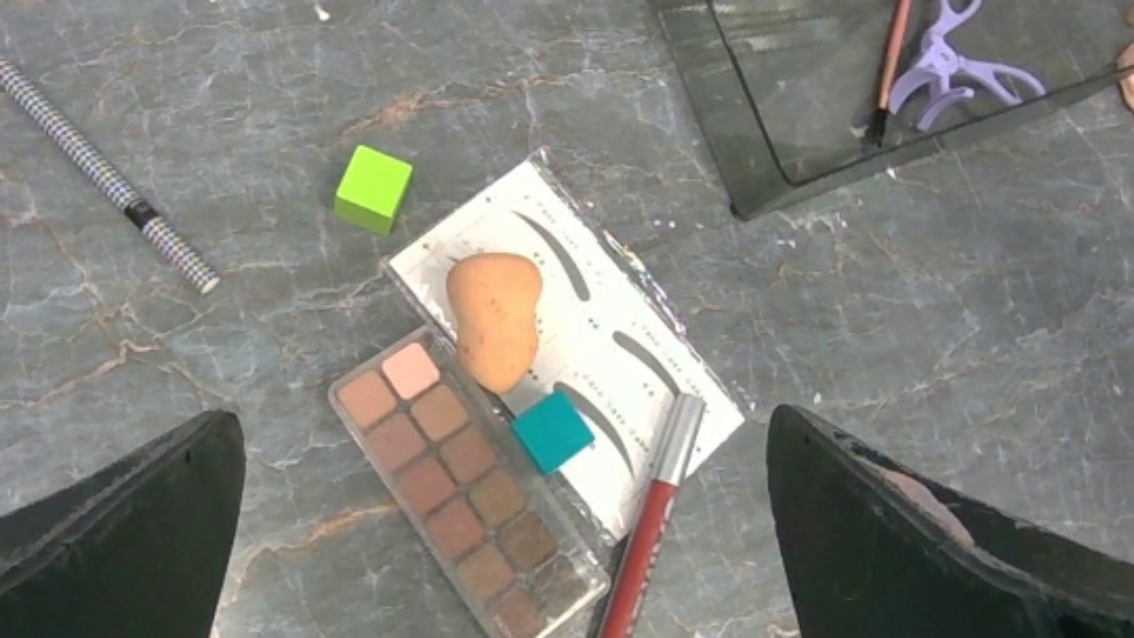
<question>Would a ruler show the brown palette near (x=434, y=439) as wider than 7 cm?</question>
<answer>No</answer>
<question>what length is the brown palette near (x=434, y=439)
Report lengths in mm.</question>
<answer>Approximately 128 mm</answer>
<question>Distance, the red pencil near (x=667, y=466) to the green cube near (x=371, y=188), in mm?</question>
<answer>Approximately 167 mm</answer>
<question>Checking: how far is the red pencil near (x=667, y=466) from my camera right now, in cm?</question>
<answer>Approximately 37.8 cm</answer>
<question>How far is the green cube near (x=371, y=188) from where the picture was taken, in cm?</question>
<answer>Approximately 36.7 cm</answer>
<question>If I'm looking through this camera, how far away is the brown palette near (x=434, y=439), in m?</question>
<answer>Approximately 0.367 m</answer>
